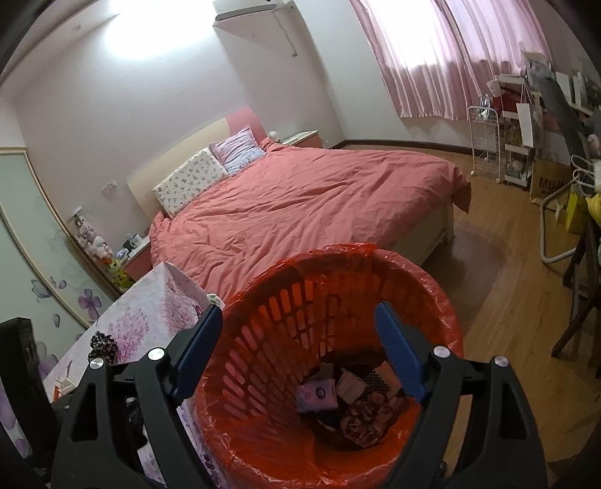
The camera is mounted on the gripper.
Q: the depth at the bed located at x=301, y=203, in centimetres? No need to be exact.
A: The estimated depth of the bed located at x=301, y=203 from the camera is 96 centimetres.
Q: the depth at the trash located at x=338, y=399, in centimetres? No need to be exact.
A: The estimated depth of the trash located at x=338, y=399 from the camera is 30 centimetres.
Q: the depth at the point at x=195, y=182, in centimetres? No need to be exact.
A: The estimated depth of the point at x=195, y=182 from the camera is 178 centimetres.
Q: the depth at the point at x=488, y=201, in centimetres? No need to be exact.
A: The estimated depth of the point at x=488, y=201 from the camera is 108 centimetres.
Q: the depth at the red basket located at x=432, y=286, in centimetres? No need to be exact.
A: The estimated depth of the red basket located at x=432, y=286 from the camera is 18 centimetres.
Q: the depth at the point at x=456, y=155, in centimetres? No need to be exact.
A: The estimated depth of the point at x=456, y=155 from the camera is 162 centimetres.
